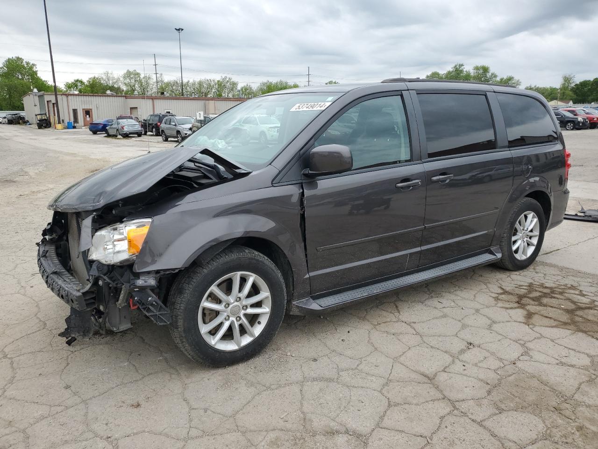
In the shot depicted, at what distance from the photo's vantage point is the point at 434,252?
12.6 feet

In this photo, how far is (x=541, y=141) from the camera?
4598 millimetres

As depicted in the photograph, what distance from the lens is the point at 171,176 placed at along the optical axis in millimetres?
2922

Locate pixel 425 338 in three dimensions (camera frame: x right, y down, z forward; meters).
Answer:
(0.95, 0.85, 3.38)

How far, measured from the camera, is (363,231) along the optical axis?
3330 mm

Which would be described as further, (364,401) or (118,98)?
(118,98)

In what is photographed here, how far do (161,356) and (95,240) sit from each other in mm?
956

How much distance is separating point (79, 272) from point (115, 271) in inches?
27.3

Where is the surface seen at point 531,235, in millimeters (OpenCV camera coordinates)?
(2430, 120, 4742)

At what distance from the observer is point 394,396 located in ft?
8.79

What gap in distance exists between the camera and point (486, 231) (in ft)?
13.9

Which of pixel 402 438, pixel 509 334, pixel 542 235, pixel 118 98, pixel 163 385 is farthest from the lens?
pixel 118 98

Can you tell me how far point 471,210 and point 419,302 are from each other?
0.93 meters

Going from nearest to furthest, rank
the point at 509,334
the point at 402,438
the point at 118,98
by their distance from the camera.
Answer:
the point at 402,438 < the point at 509,334 < the point at 118,98

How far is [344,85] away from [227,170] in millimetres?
1317

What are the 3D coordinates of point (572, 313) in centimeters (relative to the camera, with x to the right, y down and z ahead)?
(231, 75, 384)

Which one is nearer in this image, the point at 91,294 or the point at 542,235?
the point at 91,294

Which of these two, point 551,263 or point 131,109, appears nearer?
point 551,263

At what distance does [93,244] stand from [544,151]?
421cm

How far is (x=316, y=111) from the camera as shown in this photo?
3.31 m

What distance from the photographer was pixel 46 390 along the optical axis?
2725 mm

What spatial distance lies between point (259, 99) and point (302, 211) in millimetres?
1604

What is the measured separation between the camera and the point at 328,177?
10.4ft
